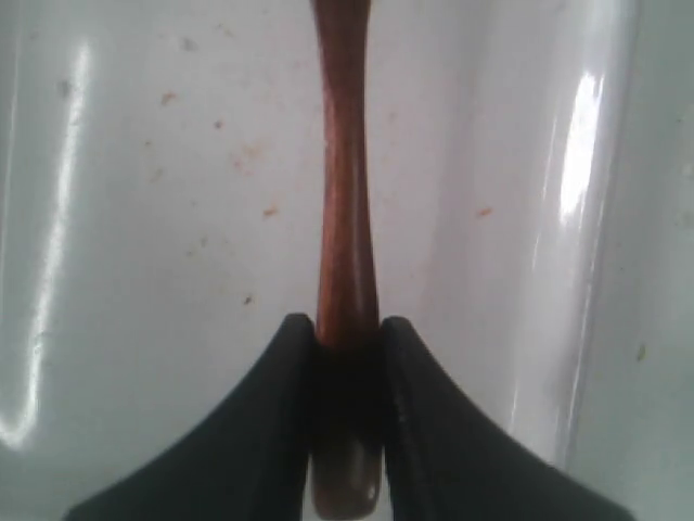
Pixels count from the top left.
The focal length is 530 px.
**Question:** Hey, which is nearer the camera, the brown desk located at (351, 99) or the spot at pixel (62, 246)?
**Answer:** There isn't a brown desk in this view.

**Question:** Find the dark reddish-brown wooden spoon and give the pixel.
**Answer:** (345, 207)

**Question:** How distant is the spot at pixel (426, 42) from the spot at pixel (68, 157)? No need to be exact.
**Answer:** approximately 5 inches

